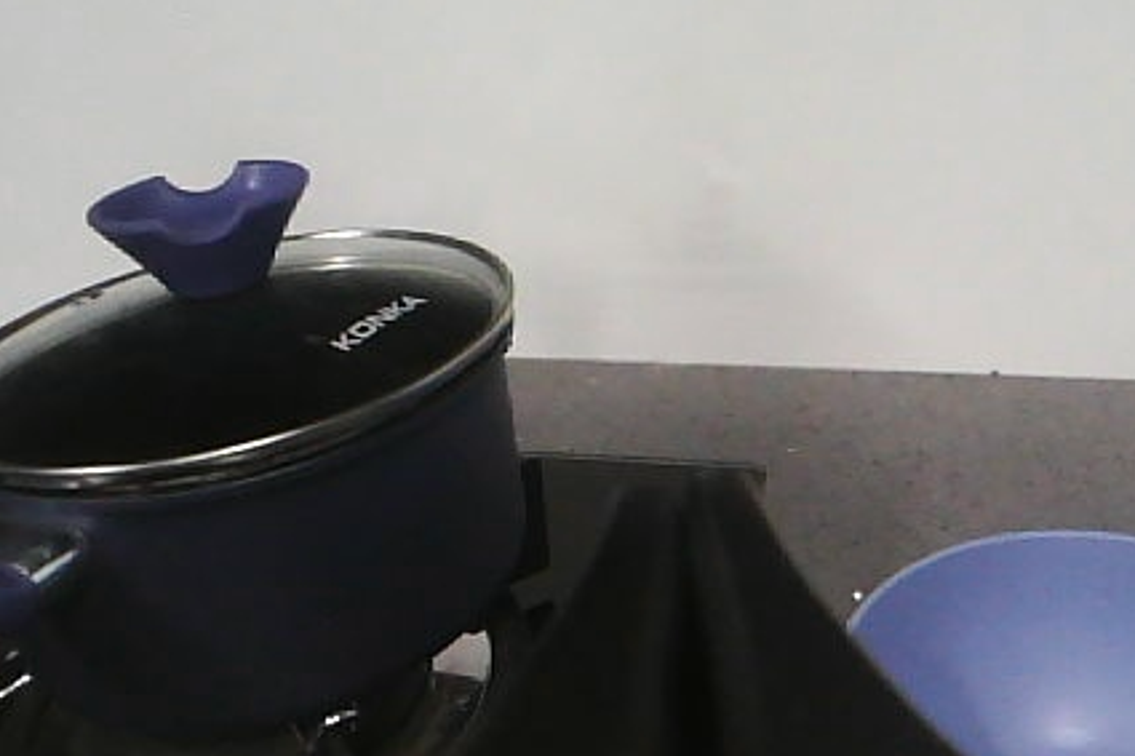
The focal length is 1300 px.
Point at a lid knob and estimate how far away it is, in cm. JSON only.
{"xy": [209, 244], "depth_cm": 37.7}
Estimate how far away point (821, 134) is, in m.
0.637
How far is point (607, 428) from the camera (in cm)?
63.4
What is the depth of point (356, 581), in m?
0.359
